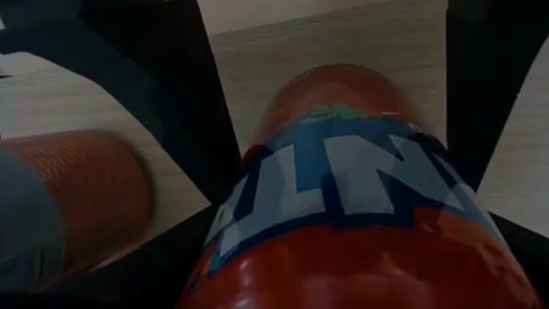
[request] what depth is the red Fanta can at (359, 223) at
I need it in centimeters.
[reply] 5.4 cm
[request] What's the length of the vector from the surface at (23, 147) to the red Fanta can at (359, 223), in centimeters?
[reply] 15.0 cm
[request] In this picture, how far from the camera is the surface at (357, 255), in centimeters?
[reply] 5.0 cm
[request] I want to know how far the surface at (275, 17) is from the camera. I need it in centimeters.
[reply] 16.1 cm
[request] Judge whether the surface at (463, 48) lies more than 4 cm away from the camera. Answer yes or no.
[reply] yes
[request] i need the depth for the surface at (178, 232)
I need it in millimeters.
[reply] 85 mm
